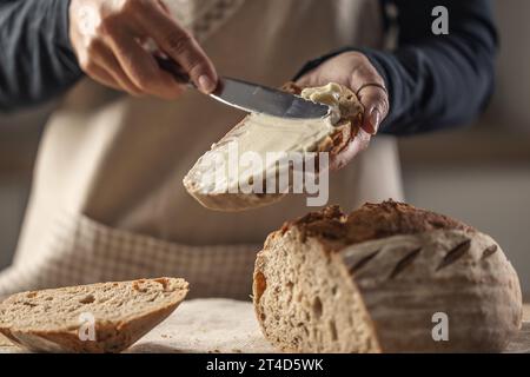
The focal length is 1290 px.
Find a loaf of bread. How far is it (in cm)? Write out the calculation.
Pixel: (385, 284)
Opposite edges: (256, 277), (519, 291)
Apparent size = sqrt((519 - 256)**2 + (291 - 277)**2) = 263 px
True size ~ 20.4 cm
Depth = focal length * true size / apparent size = 1290 * 20.4 / 263 = 100.1 cm
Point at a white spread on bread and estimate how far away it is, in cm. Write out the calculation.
Pixel: (264, 144)
Opposite edges: (185, 182), (338, 103)
Apparent size = sqrt((338 - 185)**2 + (182 - 103)**2) = 172 px
True size ~ 14.0 cm
Depth = focal length * true size / apparent size = 1290 * 14.0 / 172 = 105.0 cm
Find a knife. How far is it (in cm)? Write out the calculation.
Pixel: (253, 96)
Opposite edges: (159, 65), (328, 114)
Apparent size = sqrt((328 - 159)**2 + (114 - 65)**2) = 176 px
True size ~ 14.7 cm
Depth = focal length * true size / apparent size = 1290 * 14.7 / 176 = 107.7 cm
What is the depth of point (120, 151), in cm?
142.9
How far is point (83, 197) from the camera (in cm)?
143.5
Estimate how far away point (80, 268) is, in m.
1.428
